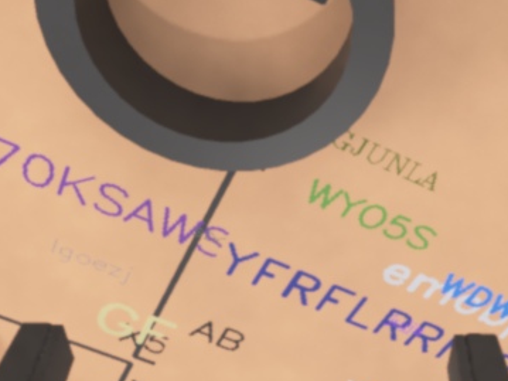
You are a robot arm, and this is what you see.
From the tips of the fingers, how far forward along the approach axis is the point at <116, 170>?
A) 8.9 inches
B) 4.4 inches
B
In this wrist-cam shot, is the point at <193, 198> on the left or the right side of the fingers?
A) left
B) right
A
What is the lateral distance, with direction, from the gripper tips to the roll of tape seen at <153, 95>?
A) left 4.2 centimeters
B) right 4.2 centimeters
A
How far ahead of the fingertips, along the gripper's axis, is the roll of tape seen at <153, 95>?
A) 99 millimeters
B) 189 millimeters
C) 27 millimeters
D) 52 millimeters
A
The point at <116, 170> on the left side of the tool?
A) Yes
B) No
A
